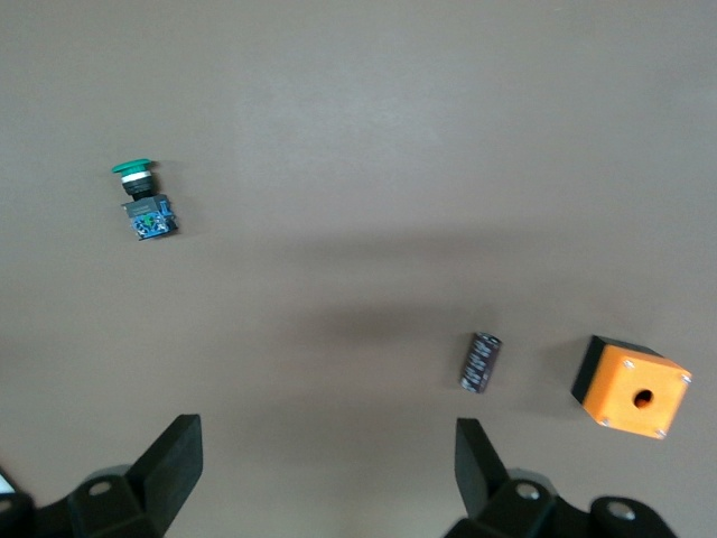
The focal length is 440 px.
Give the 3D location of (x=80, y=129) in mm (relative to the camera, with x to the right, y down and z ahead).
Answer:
(-293, -147, 447)

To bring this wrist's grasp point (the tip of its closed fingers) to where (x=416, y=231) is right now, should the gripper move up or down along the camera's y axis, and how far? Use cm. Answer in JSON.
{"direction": "up", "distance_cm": 10.2}

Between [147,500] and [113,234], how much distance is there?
0.430m

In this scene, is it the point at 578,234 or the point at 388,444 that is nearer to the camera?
the point at 578,234

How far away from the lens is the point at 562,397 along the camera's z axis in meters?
0.507

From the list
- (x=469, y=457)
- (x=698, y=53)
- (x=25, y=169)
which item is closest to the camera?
(x=469, y=457)

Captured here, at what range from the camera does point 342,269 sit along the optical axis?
0.476 meters

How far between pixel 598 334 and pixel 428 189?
0.839ft

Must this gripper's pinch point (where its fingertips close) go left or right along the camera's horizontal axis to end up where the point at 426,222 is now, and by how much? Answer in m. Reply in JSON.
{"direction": "right", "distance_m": 0.080}

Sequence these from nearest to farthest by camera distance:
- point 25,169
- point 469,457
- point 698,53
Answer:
point 469,457 → point 698,53 → point 25,169

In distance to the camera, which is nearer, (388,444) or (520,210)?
(520,210)

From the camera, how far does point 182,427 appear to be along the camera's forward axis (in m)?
0.137

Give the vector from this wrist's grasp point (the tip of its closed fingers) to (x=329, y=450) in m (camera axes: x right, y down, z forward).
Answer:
(-0.028, 0.160, 0.366)

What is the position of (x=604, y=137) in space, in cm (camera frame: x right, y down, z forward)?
(24.8, -13.6, 43.9)

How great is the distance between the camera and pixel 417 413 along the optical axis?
51.5cm

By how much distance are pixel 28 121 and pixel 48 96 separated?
3.5 cm

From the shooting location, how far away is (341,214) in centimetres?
46.2

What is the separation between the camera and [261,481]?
54.2 cm

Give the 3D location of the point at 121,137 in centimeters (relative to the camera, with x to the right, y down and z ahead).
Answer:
(-25.0, -13.9, 44.8)

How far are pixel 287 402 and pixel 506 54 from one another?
1.463 ft

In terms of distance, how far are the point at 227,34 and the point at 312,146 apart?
0.439 feet

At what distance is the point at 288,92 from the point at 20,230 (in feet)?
1.092

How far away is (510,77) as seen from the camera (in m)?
0.428

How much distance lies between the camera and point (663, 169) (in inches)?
17.53

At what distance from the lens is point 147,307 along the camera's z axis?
491 mm

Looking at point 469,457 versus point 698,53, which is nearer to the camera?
point 469,457

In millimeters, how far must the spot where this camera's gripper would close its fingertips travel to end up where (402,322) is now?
330
